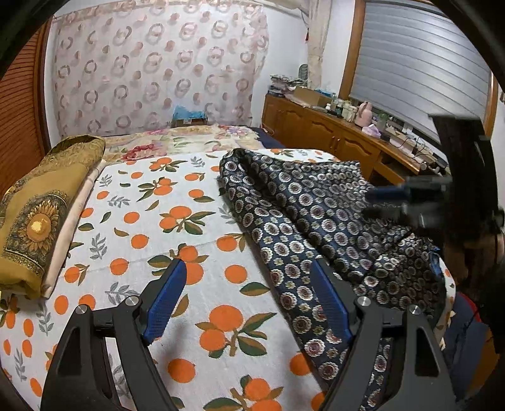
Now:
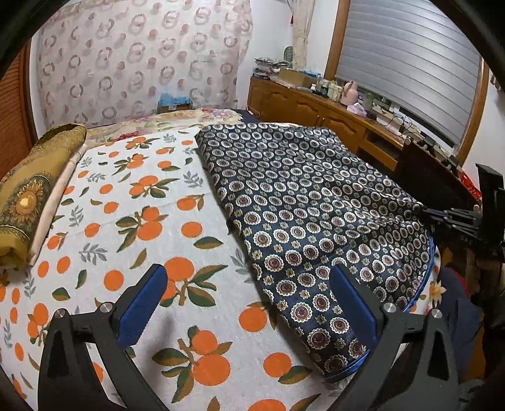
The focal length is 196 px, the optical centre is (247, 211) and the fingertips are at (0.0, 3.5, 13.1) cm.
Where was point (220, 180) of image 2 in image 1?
[254, 220]
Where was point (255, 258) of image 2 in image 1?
[303, 310]
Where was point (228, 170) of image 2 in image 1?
[260, 209]
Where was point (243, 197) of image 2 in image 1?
[280, 245]
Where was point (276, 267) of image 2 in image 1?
[323, 317]
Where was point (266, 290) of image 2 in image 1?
[317, 340]
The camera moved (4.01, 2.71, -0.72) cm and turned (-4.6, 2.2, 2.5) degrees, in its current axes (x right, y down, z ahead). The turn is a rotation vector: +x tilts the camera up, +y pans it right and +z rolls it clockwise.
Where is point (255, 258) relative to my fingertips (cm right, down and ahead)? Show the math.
Same point in image 1: (303, 310)
Lens distortion: too large to triangulate
Depth by eye ≈ 16.3 cm
Right of the camera = (x - centre x) · depth / focal length = (255 - 247) · 16.3 / 196 = 0.7 cm
Down from the camera = (y - centre y) · depth / focal length = (258 - 211) · 16.3 / 196 = 3.9 cm
From the fingertips = (right, down, depth) - fingertips = (0.7, 3.9, 16.3) - (0.0, 3.5, 13.1) = (0.7, 0.4, 3.2) cm
Would closing now pinch that exact spot? no
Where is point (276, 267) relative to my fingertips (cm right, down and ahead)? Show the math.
Same point in image 1: (323, 317)
Lens distortion: too large to triangulate
Depth by eye ≈ 15.8 cm
Right of the camera = (x - centre x) · depth / focal length = (276 - 247) · 15.8 / 196 = 2.3 cm
Down from the camera = (y - centre y) · depth / focal length = (267 - 211) · 15.8 / 196 = 4.5 cm
From the fingertips = (right, down, depth) - fingertips = (2.3, 4.5, 15.8) - (0.0, 3.5, 13.1) = (2.3, 1.0, 2.7) cm
Would closing now pinch that exact spot? no
